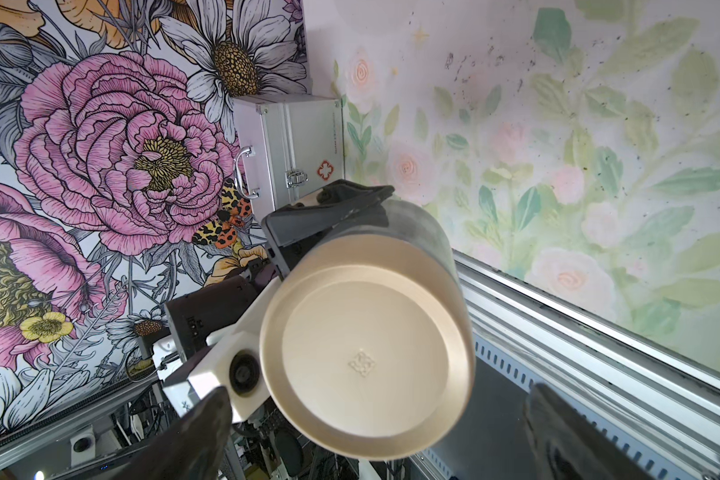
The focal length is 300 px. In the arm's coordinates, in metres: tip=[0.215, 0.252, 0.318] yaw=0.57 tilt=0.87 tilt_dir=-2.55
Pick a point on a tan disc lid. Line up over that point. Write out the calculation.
Tan disc lid: pixel (367, 358)
Spot straight below the gripper: (409, 372)
Offset right in the image: about -0.012 m
Offset up in the image: about 0.001 m
Image right, in the arm's axes = (cos(yaw), sin(yaw)) = (cos(0.57), sin(0.57)) = (0.842, 0.540)
Image up, in the arm's axes = (-sin(yaw), cos(yaw)) = (-0.540, 0.842)
Move = offset right * image right + offset up * image up = -0.012 * (0.842, 0.540) + 0.001 * (-0.540, 0.842) = (-0.011, -0.006) m
Goal = tip + move = (0.215, 0.252) + (-0.011, -0.006) = (0.204, 0.246) m
Distance to move = sqrt((-0.011)^2 + (-0.006)^2) = 0.013 m
Lined up before the move (within 0.02 m)? 0.013 < 0.02, so yes
